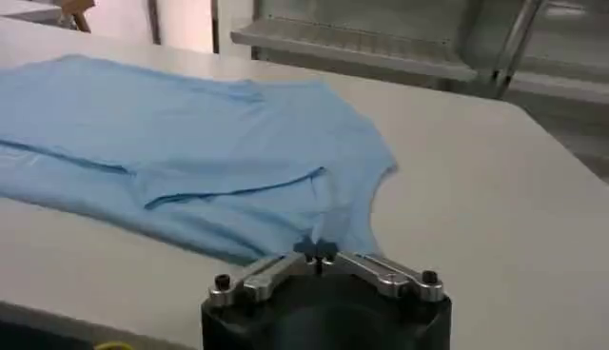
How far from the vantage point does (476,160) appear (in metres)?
0.414

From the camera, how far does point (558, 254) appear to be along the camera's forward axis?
0.922ft

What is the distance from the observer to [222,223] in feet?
0.841

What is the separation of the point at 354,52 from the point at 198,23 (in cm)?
109.5

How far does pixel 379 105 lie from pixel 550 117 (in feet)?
4.418

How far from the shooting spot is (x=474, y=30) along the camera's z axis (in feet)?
4.306

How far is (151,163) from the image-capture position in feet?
1.047

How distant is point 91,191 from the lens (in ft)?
0.902

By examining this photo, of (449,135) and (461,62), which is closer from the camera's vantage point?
(449,135)

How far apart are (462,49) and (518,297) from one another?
1392 millimetres

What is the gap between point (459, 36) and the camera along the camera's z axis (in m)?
1.348

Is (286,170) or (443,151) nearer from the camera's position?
(286,170)

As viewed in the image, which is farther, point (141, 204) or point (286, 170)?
point (286, 170)

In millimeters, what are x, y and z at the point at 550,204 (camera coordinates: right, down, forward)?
(271, 26, 349)

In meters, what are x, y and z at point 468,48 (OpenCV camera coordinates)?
(0.689, -0.570, 1.341)

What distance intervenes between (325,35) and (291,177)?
1.121m

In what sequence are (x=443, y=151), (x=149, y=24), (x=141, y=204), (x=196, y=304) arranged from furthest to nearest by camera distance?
1. (x=149, y=24)
2. (x=443, y=151)
3. (x=141, y=204)
4. (x=196, y=304)

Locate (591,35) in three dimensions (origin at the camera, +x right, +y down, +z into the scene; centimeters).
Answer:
(114.7, -58.8, 126.7)

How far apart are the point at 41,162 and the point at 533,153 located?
60.8 cm

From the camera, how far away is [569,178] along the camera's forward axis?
15.93 inches

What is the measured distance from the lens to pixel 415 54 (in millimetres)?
1188

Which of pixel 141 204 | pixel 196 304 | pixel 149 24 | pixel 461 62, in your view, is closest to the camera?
pixel 196 304

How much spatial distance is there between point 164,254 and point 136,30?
2.121 metres
